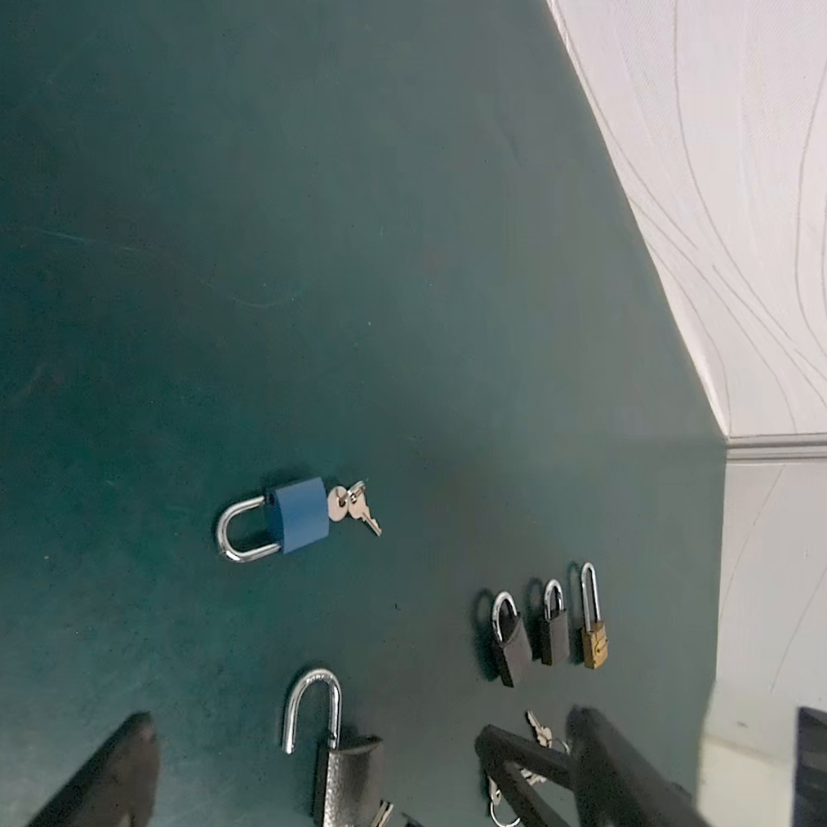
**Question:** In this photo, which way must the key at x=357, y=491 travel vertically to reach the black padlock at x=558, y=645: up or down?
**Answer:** Down

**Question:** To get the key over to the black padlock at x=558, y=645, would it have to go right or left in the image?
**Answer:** Right

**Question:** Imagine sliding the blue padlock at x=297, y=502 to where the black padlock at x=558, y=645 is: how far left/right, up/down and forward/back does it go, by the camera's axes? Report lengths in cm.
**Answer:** Right by 16.1cm, down by 11.1cm, forward by 16.0cm

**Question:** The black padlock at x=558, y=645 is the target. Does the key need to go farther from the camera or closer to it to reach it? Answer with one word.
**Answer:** Farther

